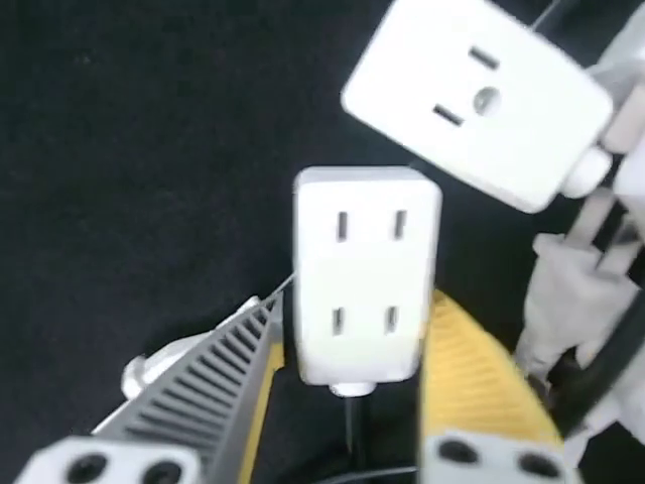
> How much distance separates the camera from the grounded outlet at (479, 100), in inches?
Approx. 3.6 in.
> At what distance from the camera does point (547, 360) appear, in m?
Approx. 0.111 m.
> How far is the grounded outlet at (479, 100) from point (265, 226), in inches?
Approx. 2.3 in.
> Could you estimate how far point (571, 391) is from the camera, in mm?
Approx. 106 mm.
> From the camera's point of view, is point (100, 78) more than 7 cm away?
Yes.
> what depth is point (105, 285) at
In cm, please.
Approx. 12.5 cm.
